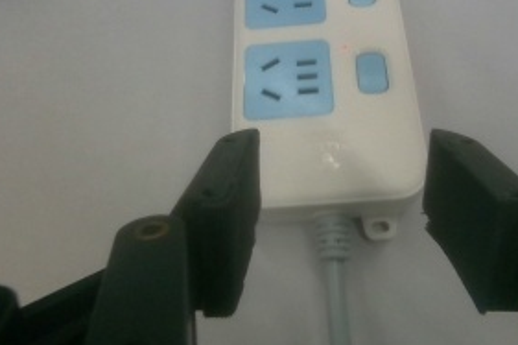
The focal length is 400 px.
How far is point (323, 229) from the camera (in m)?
0.14
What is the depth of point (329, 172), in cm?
14.2
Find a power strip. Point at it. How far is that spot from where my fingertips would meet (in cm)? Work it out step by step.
Where the fingertips would meet: at (338, 163), depth ≈ 11.2 cm
Power strip: at (323, 87), depth ≈ 15.6 cm
Ahead = object depth - fingertip depth = 15.6 - 11.2 = 4.4 cm
Right of the fingertips ≈ -0.2 cm
Down from the fingertips ≈ -2.6 cm
Total distance = √(ahead² + right² + down²) = √(4.4² + (-0.2)² + (-2.6)²) = 5.1 cm
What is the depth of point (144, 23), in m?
0.21
